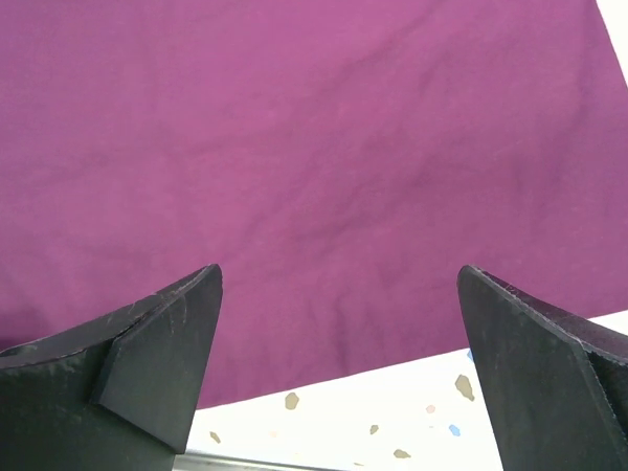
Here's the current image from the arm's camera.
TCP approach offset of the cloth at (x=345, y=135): 0.155 m.
